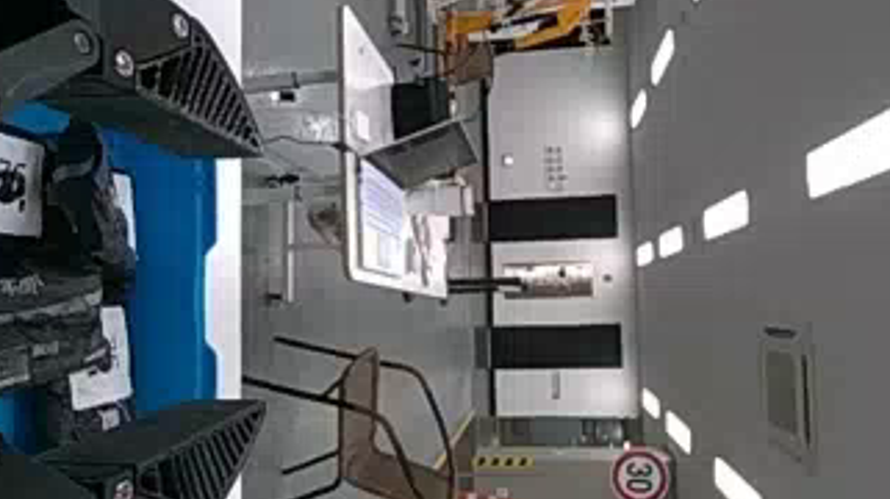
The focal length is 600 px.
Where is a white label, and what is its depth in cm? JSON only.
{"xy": [1, 159], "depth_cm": 34.1}
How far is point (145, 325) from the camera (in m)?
0.466
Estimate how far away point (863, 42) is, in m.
3.008
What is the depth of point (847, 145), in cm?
308.7
